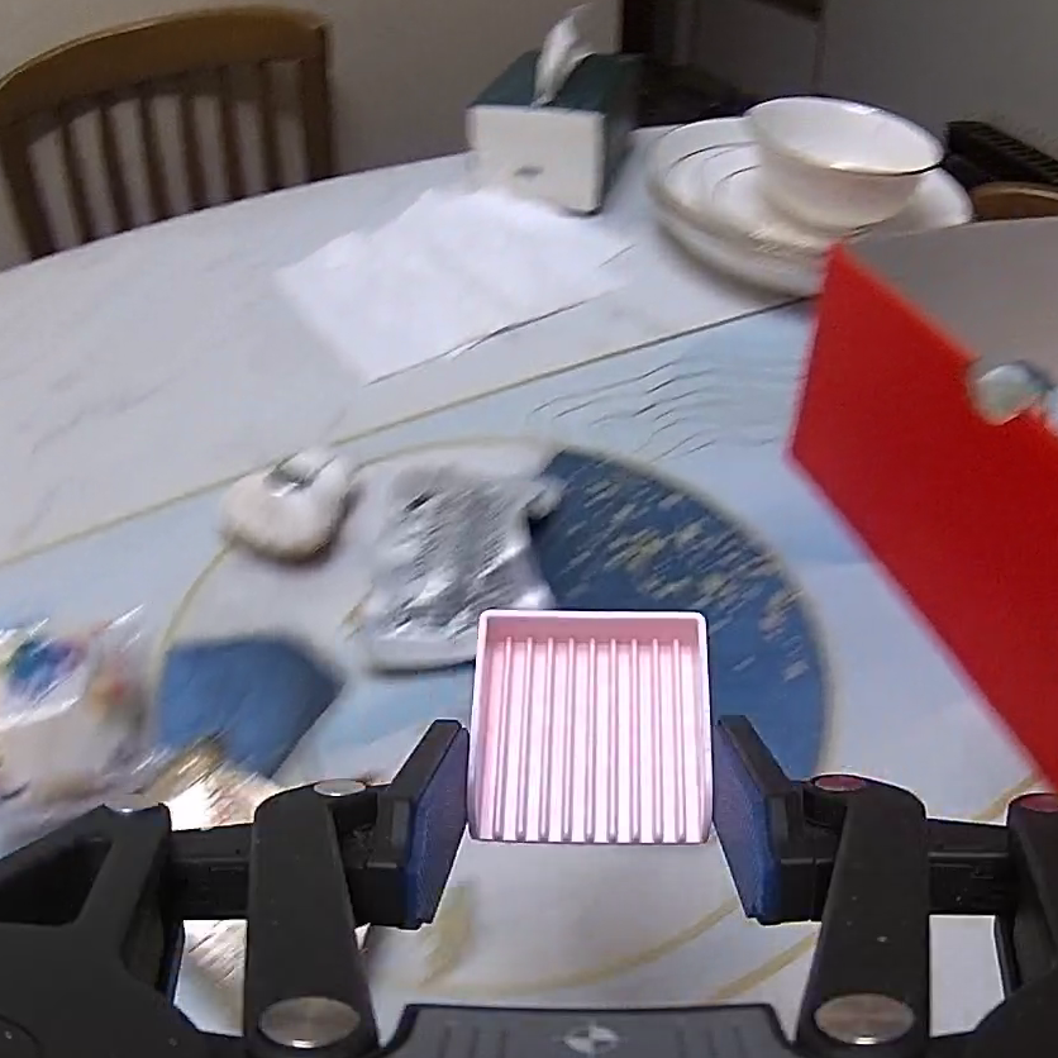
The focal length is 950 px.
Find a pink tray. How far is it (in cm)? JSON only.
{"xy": [587, 709], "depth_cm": 16.3}
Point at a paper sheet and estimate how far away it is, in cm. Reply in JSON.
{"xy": [461, 268], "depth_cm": 54.4}
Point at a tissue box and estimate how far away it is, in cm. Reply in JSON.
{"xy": [560, 155], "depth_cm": 58.0}
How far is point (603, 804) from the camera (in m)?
0.15
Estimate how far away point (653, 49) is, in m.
3.13
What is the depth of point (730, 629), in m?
0.35
